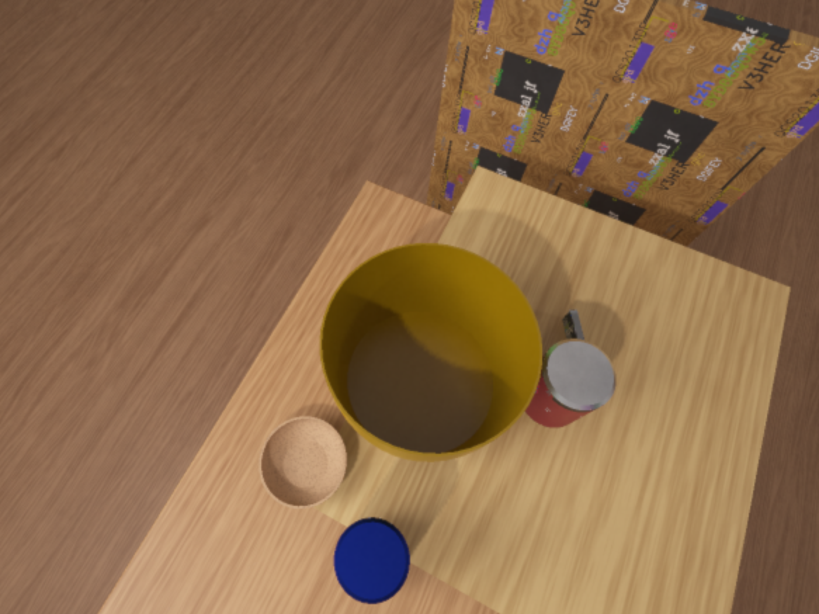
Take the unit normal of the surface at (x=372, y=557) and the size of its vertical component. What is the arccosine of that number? 0 deg
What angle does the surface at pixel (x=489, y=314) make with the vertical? 7 deg
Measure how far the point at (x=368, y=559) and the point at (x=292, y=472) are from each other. 169 mm
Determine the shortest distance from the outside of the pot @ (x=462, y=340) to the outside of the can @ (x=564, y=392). 14 mm
